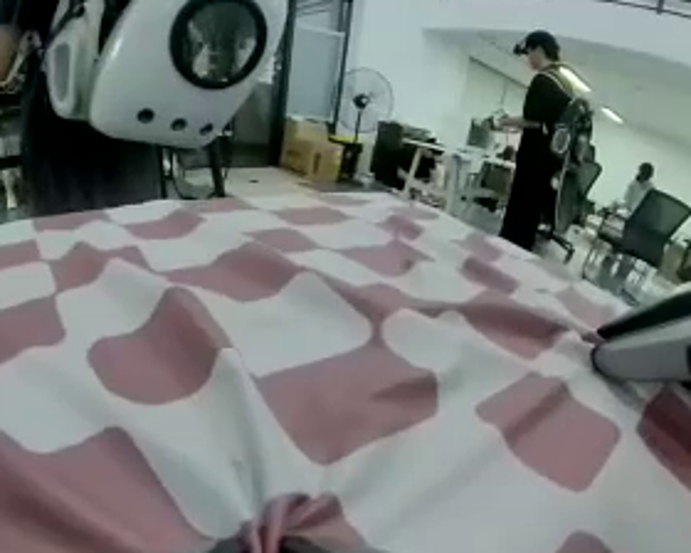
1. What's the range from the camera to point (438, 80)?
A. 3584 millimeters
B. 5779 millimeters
B.
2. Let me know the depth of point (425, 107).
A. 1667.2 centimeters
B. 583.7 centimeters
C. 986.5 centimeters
B.
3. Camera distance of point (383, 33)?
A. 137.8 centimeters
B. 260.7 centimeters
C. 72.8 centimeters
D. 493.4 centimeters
D.
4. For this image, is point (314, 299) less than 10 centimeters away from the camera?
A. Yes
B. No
B.
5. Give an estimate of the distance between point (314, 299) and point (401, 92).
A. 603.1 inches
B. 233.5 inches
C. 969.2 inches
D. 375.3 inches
B.
